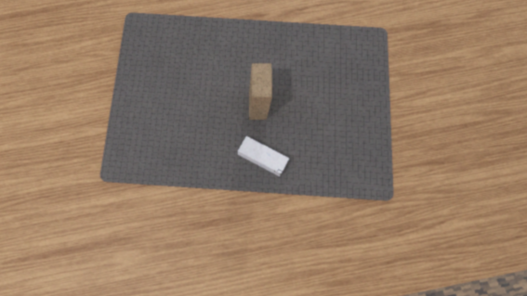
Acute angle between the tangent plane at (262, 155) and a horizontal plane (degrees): 0
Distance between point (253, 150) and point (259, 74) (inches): 5.3
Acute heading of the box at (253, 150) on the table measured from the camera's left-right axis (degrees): 28
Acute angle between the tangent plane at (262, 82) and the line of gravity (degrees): 90
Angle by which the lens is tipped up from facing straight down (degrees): 16
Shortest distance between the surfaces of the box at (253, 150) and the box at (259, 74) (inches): 1.6
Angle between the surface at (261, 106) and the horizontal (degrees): 90
